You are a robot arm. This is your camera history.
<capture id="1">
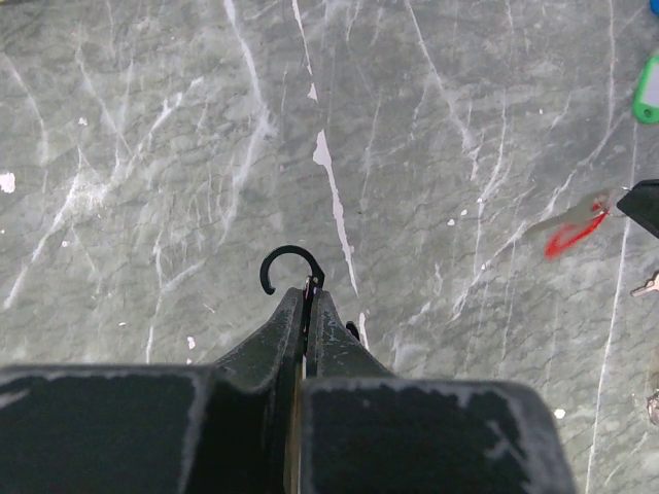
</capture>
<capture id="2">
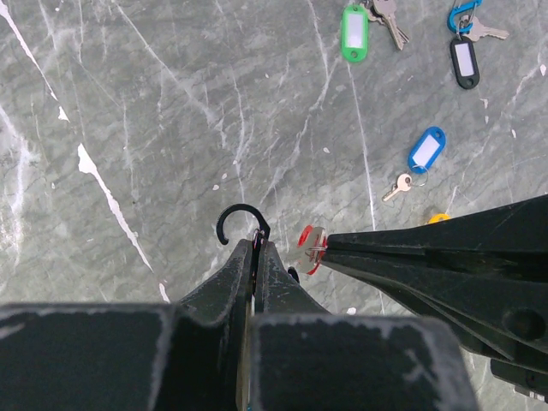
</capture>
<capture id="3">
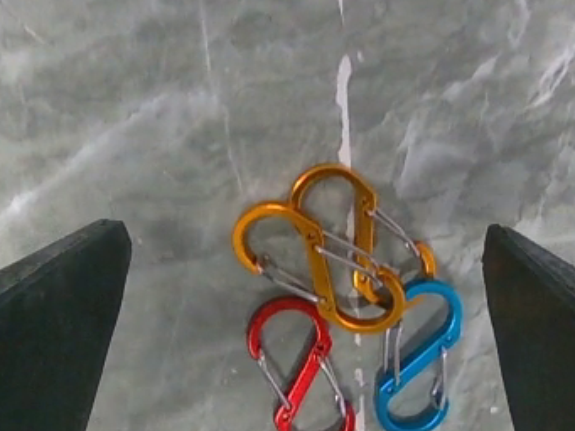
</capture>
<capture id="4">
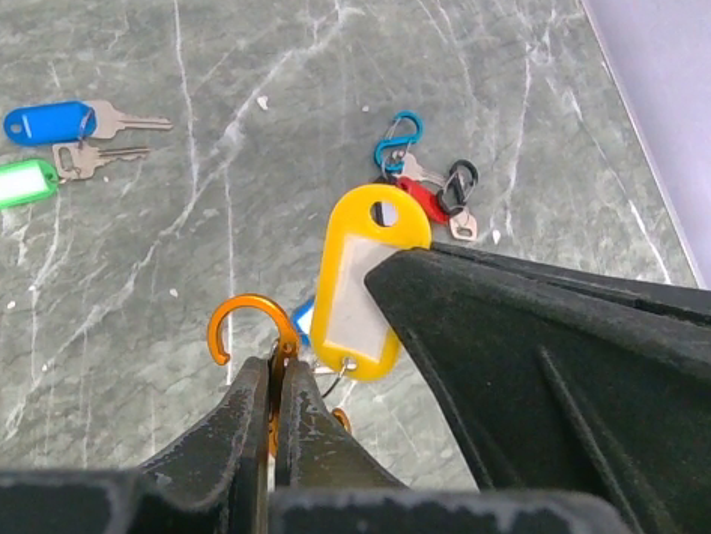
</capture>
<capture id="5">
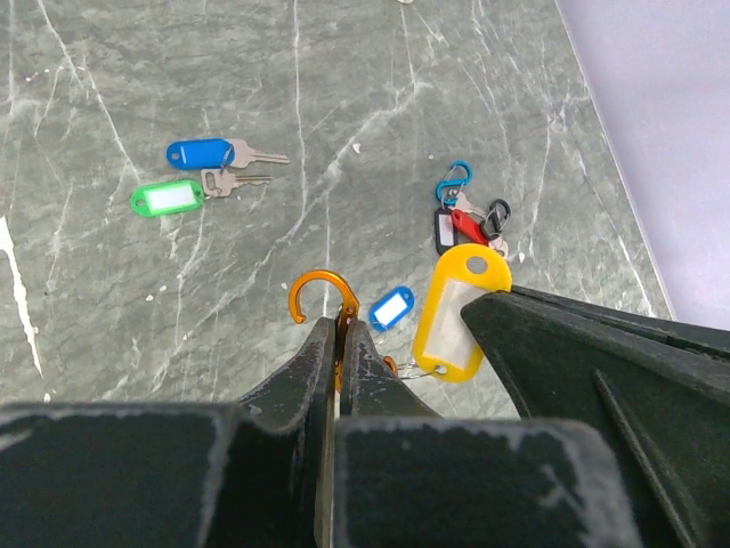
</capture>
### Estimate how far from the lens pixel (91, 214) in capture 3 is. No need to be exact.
Close to 173 millimetres.

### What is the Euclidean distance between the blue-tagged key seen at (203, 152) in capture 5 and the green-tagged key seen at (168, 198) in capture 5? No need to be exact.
~43 millimetres

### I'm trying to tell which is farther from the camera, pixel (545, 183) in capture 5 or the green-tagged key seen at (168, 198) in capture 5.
I think pixel (545, 183) in capture 5.

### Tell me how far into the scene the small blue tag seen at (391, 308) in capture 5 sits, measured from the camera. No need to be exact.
The camera is 368 millimetres from the small blue tag seen at (391, 308) in capture 5.

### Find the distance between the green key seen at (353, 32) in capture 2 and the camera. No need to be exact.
Approximately 279 millimetres.

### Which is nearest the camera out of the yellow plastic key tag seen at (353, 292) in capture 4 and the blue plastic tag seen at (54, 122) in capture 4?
The yellow plastic key tag, it seems.

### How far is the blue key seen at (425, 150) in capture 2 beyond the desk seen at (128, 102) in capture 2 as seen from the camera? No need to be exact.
Estimated 43 millimetres.

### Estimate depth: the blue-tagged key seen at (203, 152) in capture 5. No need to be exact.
It's about 329 millimetres away.

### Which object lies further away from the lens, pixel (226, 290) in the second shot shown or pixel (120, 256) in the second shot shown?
Pixel (120, 256) in the second shot shown is farther.

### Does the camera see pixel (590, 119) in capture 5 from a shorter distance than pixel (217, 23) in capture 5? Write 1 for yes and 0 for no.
0

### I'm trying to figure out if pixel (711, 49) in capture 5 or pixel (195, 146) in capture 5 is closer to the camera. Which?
Looks like pixel (195, 146) in capture 5.

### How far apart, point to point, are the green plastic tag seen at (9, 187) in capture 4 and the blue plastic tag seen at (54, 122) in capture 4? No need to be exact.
They're about 44 millimetres apart.

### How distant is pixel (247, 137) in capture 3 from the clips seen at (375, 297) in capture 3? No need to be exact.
~57 millimetres

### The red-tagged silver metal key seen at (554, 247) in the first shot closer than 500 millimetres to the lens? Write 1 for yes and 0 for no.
1

